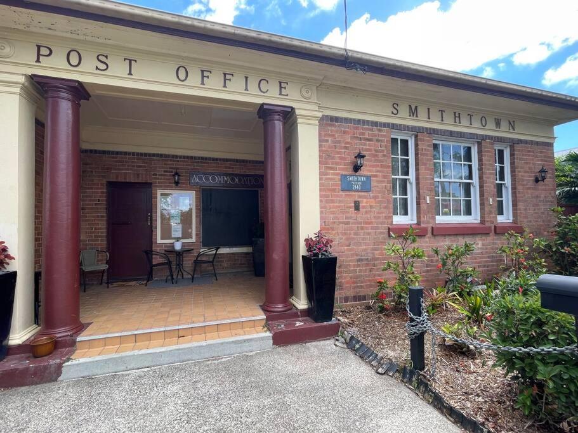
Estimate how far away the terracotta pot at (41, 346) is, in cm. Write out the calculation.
Endpoints: (31, 346), (55, 346)
Actual size ≈ 25.0 cm
Size in pixels = 55 − 31 = 24 px
Focal length ≈ 270 px
Depth = focal length × actual size / size in pixels = 270 × 25.0 / 24 = 281.2 cm
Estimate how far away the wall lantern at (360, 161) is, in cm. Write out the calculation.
Endpoints: (361, 151), (355, 173)
Actual size ≈ 35.7 cm
Size in pixels = √((361 − 355)² + (173 − 151)²) = 23 px
Depth = focal length × actual size / size in pixels = 270 × 35.7 / 23 = 419.1 cm
